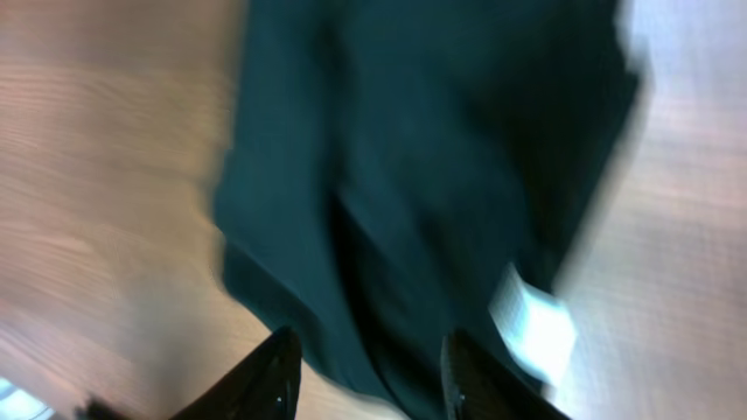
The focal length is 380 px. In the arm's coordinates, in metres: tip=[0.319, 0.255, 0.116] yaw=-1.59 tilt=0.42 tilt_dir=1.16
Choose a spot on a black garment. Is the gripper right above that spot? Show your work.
Black garment: at (432, 110)
Spot straight below the gripper: (458, 216)
Error right in the image ~ -0.017 m
Error up in the image ~ 0.055 m
Image right, in the arm's axes = (cos(yaw), sin(yaw)) = (cos(-1.59), sin(-1.59)) = (-0.019, -1.000)
Image up, in the arm's axes = (-sin(yaw), cos(yaw)) = (1.000, -0.019)
Move = error right * image right + error up * image up = -0.017 * (-0.019, -1.000) + 0.055 * (1.000, -0.019) = (0.055, 0.016) m
Target = tip + move = (0.319, 0.255) + (0.055, 0.016) = (0.374, 0.271) m
Length of the move = sqrt(0.055**2 + 0.016**2) = 0.057 m
Lined up (within 0.02 m)? 0.057 >= 0.02, so no
